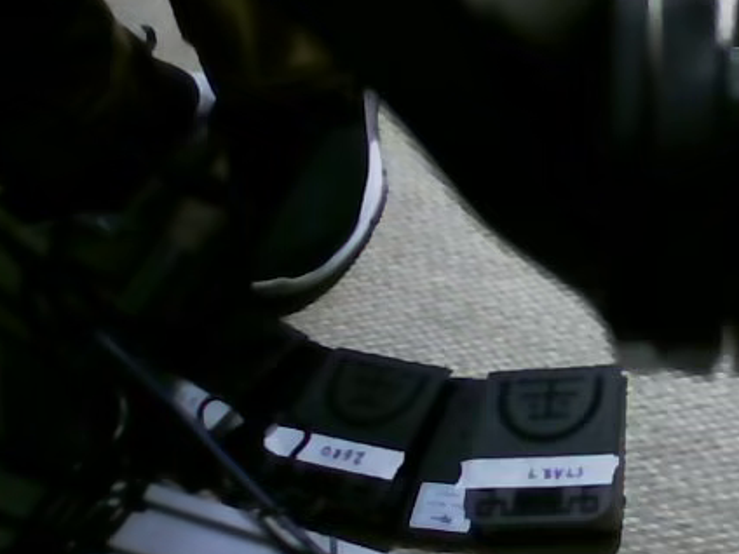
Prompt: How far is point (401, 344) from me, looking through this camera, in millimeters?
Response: 704 millimeters

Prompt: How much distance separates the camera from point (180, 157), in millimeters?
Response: 790 millimeters

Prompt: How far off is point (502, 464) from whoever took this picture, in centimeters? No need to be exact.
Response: 60 centimeters

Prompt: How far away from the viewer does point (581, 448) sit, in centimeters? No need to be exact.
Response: 58 centimeters

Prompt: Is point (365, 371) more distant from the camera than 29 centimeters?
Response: Yes

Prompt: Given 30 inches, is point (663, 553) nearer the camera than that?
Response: Yes

